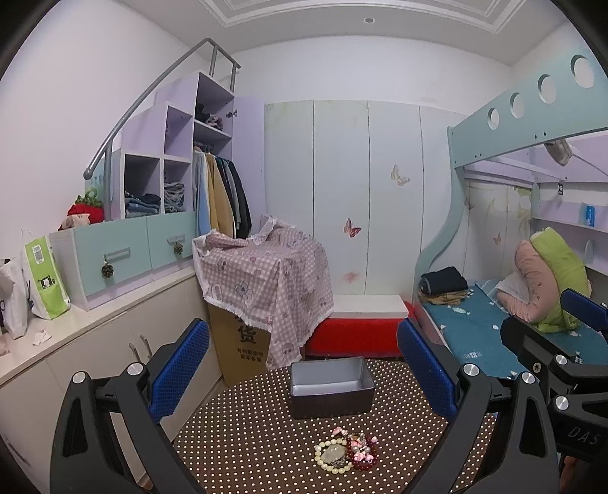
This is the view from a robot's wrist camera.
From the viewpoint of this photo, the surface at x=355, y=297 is 167.7 centimeters away.
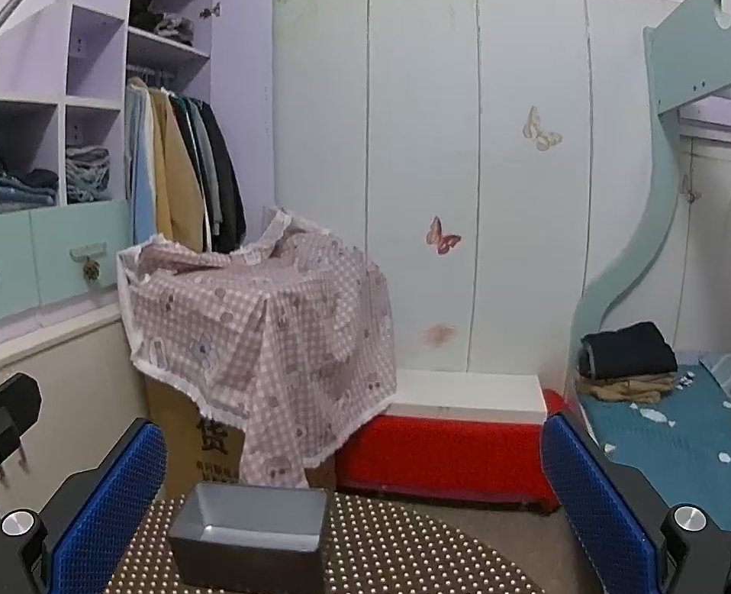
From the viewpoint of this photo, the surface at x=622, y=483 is 8.1 centimeters away.
